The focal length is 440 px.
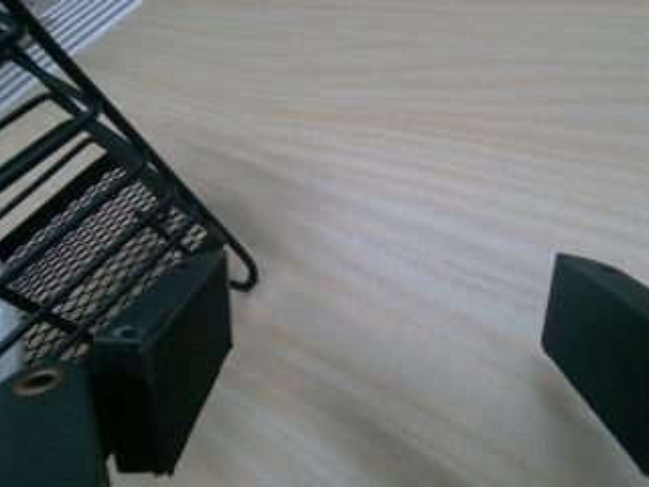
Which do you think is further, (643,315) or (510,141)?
(510,141)

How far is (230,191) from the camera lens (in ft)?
0.627

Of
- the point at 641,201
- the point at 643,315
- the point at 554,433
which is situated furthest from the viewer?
the point at 641,201

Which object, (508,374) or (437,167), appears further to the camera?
(437,167)

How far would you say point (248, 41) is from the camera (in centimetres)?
26.9

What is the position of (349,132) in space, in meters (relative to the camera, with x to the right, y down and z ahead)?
(0.011, -0.047, 0.188)

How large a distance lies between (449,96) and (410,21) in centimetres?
6.9

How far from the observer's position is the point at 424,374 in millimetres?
118

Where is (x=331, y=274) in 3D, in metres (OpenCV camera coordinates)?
(0.003, 0.011, 0.148)

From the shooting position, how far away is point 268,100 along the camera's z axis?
0.732 feet

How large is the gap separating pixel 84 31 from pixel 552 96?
1.267 feet

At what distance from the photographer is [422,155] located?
16.6 centimetres

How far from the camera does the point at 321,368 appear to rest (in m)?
0.129

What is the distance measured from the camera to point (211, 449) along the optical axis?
126 millimetres

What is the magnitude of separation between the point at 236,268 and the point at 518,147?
0.362 ft

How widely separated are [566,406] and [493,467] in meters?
0.023

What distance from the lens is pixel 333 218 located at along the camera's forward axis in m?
0.162

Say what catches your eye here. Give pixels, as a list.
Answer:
- basket (67, 171)
